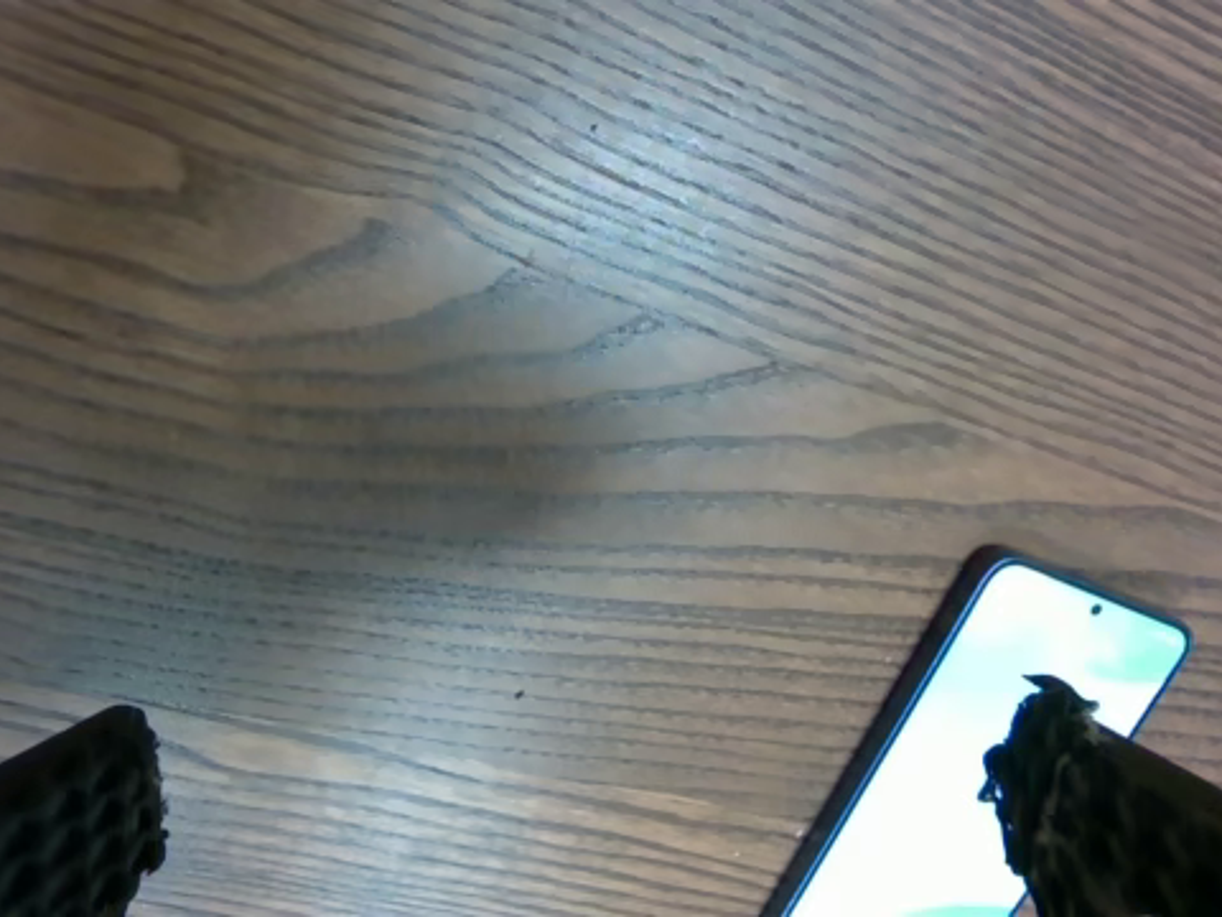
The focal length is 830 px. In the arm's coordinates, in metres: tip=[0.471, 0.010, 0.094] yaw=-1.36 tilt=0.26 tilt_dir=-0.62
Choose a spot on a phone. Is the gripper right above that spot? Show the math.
Phone: pixel (897, 857)
Spot straight below the gripper: (470, 487)
Offset right in the picture: about 0.121 m
Offset up in the picture: about -0.118 m
Picture right, in the arm's axes = (cos(yaw), sin(yaw)) = (cos(-1.36), sin(-1.36)) = (0.209, -0.978)
Picture up, in the arm's axes = (-sin(yaw), cos(yaw)) = (0.978, 0.209)
Move = offset right * picture right + offset up * picture up = 0.121 * (0.209, -0.978) + (-0.118) * (0.978, 0.209) = (-0.090, -0.143) m
Goal = tip + move = (0.471, 0.010) + (-0.090, -0.143) = (0.381, -0.133) m
Length of the move = sqrt((-0.090)^2 + (-0.143)^2) = 0.169 m
Lined up (within 0.02 m)? 0.169 >= 0.02, so no
